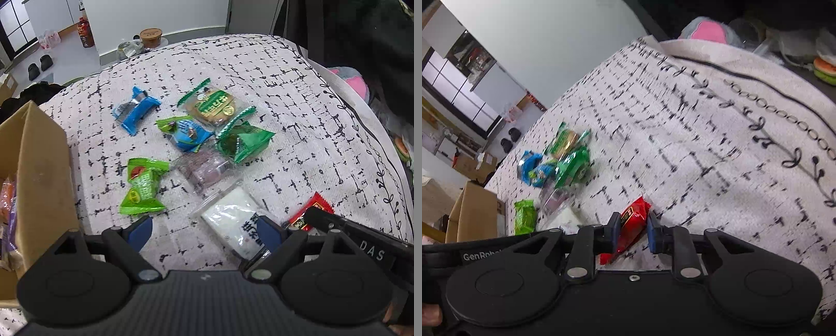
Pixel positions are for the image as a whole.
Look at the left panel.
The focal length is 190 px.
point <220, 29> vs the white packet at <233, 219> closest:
the white packet at <233, 219>
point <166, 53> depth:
11.2 inches
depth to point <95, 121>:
9.3 inches
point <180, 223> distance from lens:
7.3 inches
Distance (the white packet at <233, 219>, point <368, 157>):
8.2 inches
